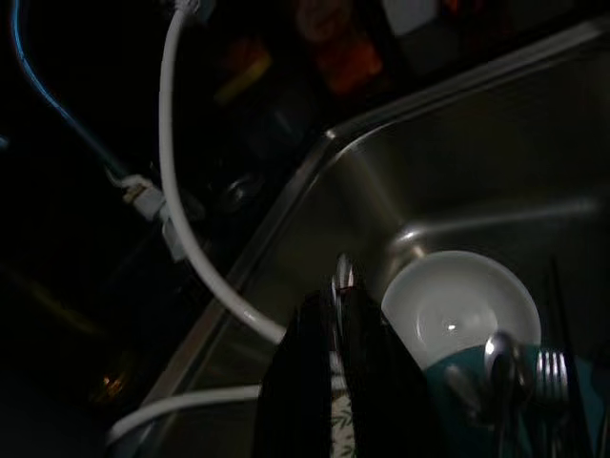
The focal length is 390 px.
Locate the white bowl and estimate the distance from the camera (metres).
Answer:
[457,302], 0.450 metres

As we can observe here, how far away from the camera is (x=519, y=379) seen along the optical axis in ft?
1.128

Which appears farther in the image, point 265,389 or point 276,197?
point 276,197

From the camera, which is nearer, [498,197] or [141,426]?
[141,426]

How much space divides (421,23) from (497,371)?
0.546 meters

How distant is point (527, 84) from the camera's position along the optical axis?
1.347 ft

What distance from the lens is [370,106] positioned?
0.542 metres

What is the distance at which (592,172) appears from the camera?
17.47 inches

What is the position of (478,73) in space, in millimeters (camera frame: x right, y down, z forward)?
(195, -177, 439)

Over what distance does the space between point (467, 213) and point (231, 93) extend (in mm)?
369

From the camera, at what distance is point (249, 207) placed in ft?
1.596

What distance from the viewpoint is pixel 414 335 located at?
0.444 metres

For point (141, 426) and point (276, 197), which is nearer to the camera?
point (141, 426)

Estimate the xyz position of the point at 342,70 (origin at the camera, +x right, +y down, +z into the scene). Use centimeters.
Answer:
(5.2, -23.8, 57.7)

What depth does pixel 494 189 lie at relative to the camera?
0.510 metres

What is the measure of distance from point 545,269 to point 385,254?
0.674ft

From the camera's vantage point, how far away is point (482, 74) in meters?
0.436

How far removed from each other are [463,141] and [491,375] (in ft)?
0.900
